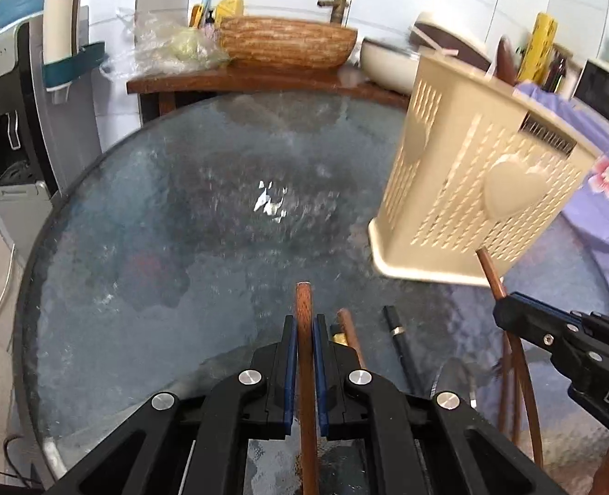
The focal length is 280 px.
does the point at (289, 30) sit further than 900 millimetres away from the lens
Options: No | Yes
No

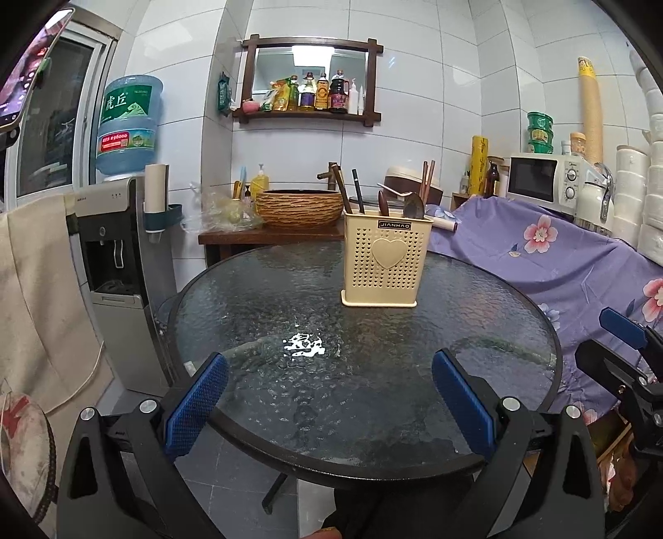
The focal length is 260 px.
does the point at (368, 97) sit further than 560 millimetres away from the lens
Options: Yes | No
Yes

